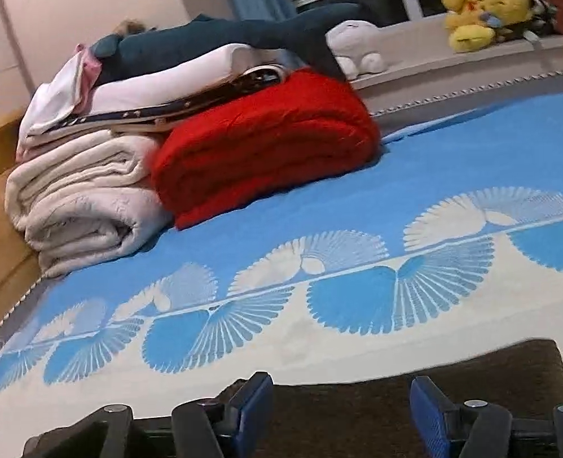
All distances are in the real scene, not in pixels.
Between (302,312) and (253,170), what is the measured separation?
54.3 cm

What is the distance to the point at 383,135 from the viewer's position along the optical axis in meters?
1.160

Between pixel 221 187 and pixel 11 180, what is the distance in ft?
2.569

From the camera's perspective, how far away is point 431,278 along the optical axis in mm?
520

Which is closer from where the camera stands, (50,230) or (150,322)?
(150,322)

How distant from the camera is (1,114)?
1.450 metres

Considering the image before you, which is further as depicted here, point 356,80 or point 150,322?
point 356,80

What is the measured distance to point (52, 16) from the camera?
4.764 ft

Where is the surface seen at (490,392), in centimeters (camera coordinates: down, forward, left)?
(12.7, 28.7, -16.4)

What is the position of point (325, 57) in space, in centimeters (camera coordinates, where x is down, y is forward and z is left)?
(-47.6, 109.9, -10.7)

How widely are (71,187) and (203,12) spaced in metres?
0.890

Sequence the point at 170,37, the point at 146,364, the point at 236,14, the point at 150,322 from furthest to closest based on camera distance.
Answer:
the point at 236,14, the point at 170,37, the point at 150,322, the point at 146,364

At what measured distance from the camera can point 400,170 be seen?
2.943 ft

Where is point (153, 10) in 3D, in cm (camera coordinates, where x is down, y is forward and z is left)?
(-82.9, 139.8, 50.0)

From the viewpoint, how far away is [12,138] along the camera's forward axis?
4.487ft

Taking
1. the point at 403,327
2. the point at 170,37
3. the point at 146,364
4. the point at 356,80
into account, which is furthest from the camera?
the point at 356,80

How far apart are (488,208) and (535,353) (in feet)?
1.208

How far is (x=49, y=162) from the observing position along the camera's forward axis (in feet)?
3.832

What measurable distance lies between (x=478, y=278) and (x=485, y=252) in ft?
0.191

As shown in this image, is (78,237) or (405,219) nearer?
(405,219)

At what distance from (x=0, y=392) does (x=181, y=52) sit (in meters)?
1.006

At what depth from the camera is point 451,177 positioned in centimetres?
77.0

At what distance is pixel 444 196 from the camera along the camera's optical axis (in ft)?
2.338
